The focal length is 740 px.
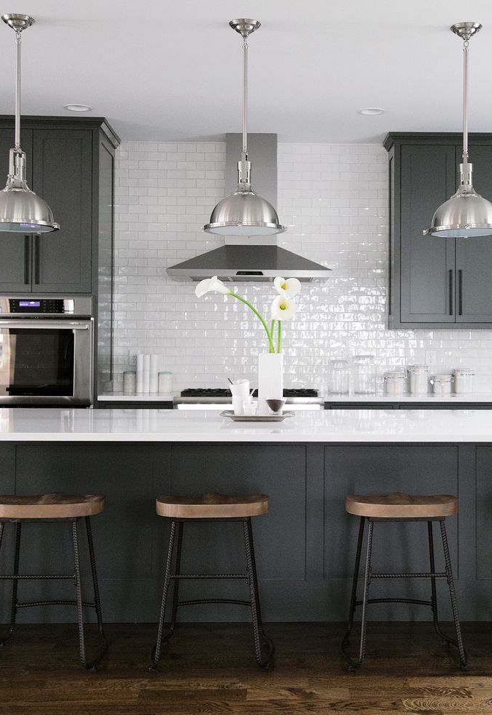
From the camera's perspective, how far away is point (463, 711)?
2681 mm

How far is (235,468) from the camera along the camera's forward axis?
3.44 meters

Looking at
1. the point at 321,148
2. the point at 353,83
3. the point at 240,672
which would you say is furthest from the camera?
the point at 321,148

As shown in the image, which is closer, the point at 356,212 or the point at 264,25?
the point at 264,25

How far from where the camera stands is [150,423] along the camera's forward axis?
3222 mm

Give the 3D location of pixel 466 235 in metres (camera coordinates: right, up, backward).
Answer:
(1.09, 0.60, -3.64)

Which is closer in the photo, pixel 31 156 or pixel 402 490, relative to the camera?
pixel 402 490

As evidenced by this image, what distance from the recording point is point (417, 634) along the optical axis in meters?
3.38

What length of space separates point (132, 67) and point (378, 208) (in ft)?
7.86

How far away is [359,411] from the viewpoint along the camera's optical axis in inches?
154

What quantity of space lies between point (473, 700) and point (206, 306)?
3.58 meters

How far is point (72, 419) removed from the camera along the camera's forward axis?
342cm

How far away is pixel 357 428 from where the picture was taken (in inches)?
122

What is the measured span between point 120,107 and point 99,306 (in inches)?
52.6

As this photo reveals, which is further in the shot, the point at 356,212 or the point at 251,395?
the point at 356,212

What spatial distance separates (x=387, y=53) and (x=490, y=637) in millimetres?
2918

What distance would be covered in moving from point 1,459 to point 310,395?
2.41 metres

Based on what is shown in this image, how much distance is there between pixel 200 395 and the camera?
5221mm

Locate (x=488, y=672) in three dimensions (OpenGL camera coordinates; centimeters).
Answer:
(97, -126, -300)

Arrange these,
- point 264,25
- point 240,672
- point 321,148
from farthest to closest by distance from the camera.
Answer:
point 321,148
point 264,25
point 240,672

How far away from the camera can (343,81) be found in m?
4.28

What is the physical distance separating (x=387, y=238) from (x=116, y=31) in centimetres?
285

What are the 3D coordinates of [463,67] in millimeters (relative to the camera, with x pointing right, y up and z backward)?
(1173, 1561, -3965)
